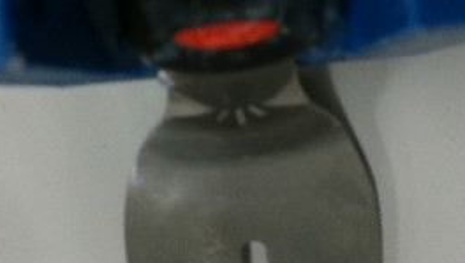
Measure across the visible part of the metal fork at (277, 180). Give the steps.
Real size ≈ 3.8 cm
Endpoints: (131, 180), (370, 180)
Size in the image = 370 − 131 = 239 px
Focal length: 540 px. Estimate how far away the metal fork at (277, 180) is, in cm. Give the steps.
Depth = focal length × real size / size in the image = 540 × 3.8 / 239 = 8.6 cm
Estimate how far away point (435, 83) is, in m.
0.089
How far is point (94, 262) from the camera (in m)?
0.097
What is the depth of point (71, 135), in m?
0.090
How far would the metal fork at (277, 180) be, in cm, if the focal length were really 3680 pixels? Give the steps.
Depth = focal length × real size / size in the image = 3680 × 3.8 / 239 = 58.5 cm
